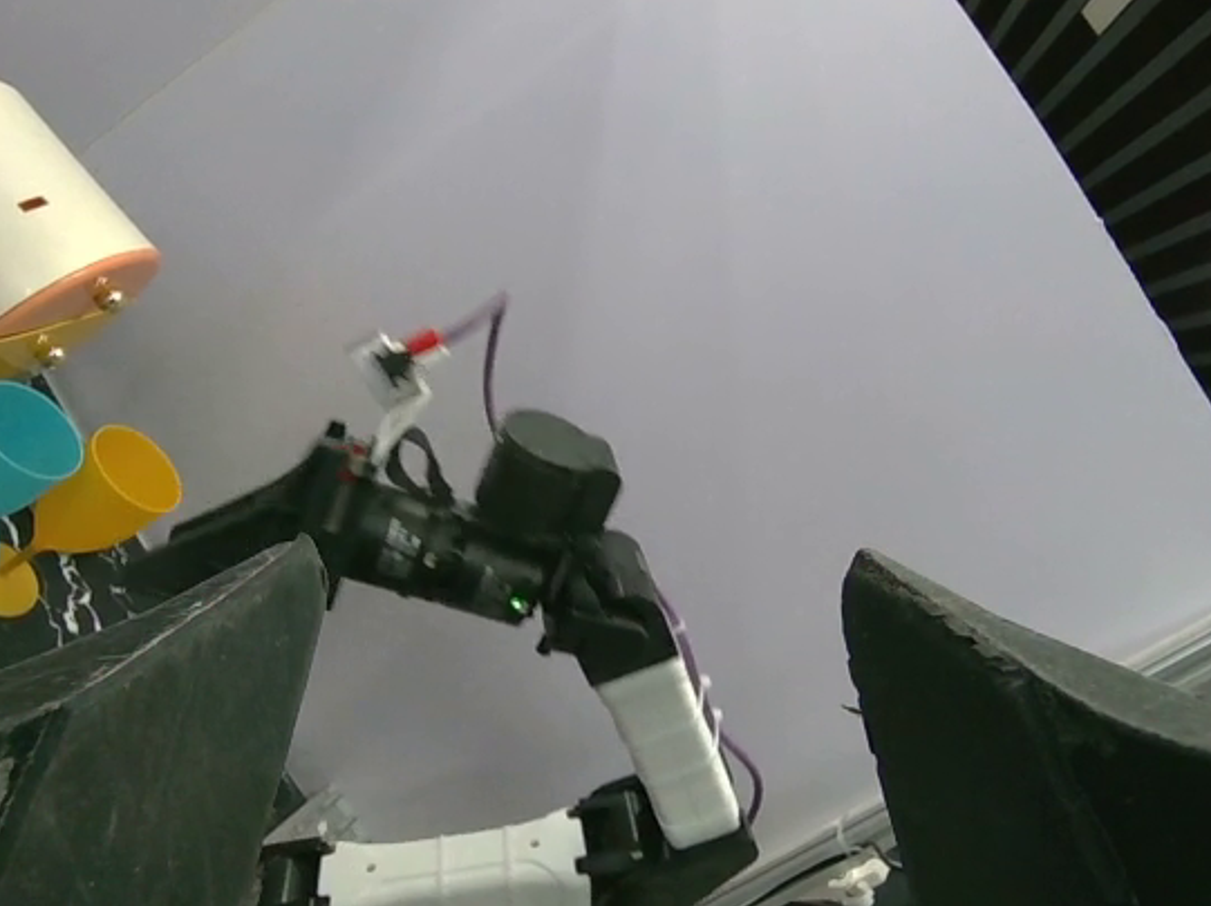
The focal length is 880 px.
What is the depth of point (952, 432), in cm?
79.5
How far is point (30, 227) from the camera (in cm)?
62.3
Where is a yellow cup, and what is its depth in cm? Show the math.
Pixel: (124, 484)
Opposite edges: (56, 549), (158, 448)
Apparent size = √((158 − 56)² + (549 − 448)²) = 144 px
True size ≈ 10.9 cm
Distance from the camera = focal length × true size ÷ apparent size = 880 × 10.9 ÷ 144 = 66.6 cm
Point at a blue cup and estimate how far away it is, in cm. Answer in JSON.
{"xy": [19, 439], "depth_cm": 62.5}
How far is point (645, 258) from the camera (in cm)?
83.6
